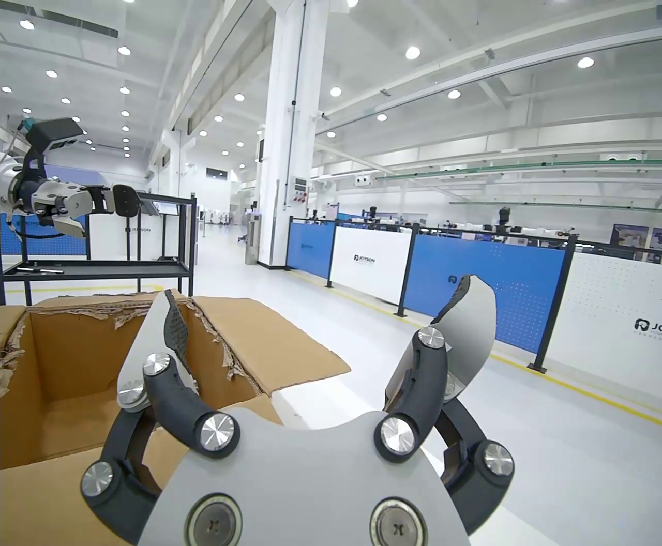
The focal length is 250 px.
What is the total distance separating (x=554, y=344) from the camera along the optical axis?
194.5 cm

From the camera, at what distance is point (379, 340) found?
2272 millimetres

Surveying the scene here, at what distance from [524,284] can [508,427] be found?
1.360 meters

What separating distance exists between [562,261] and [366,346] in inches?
70.95

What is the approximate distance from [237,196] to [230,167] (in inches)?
28.83

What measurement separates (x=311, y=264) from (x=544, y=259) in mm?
3316

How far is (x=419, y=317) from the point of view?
300.6cm

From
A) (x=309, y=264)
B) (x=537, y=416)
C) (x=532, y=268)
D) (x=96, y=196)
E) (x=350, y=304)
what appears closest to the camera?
(x=96, y=196)

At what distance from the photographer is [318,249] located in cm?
445.5

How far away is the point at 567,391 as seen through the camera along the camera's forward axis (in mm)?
1733

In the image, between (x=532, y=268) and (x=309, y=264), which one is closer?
(x=532, y=268)

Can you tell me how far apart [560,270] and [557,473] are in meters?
1.575

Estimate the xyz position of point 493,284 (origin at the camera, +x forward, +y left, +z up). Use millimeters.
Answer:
(2332, -1791, -114)

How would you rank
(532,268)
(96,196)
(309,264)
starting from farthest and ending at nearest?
(309,264) > (532,268) > (96,196)

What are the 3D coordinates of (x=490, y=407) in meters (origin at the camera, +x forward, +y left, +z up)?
(1.505, -1.153, -0.854)

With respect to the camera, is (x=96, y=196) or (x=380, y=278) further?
(x=380, y=278)

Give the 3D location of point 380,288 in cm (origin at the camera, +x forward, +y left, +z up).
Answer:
(344.0, -95.5, -23.8)

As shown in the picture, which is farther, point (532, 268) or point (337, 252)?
point (337, 252)

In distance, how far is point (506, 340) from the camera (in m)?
2.248

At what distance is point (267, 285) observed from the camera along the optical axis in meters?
3.629

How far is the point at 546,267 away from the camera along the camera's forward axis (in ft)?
6.496

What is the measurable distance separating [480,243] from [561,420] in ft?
5.179

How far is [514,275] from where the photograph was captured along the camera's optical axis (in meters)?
2.182
